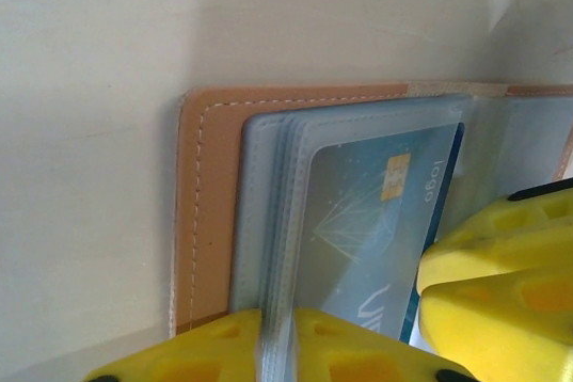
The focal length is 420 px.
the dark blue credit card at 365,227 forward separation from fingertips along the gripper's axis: 0.5 inches
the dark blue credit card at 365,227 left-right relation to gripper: Right
